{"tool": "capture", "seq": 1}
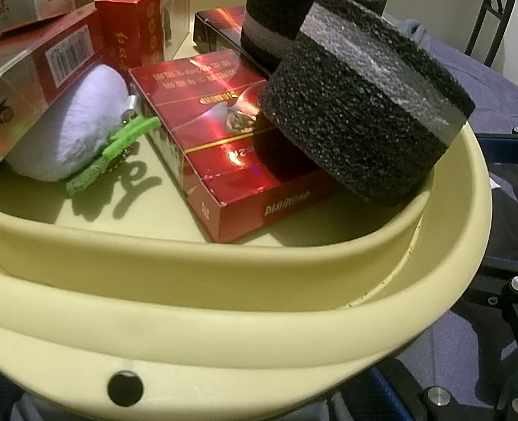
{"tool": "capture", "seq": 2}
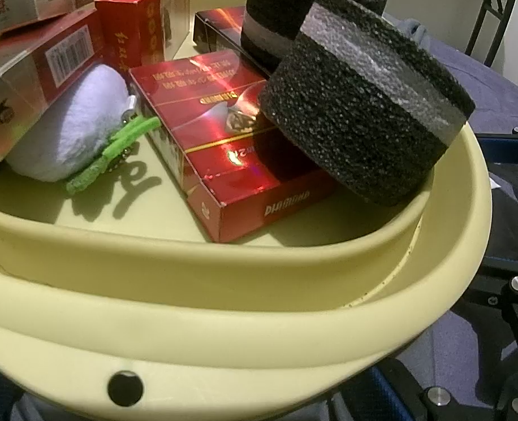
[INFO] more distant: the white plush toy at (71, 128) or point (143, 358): The white plush toy at (71, 128).
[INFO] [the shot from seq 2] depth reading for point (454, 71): 29 cm.
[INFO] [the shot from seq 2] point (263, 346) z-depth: 7 cm.
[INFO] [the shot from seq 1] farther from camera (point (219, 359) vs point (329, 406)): Point (329, 406).
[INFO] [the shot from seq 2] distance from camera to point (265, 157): 13 cm.
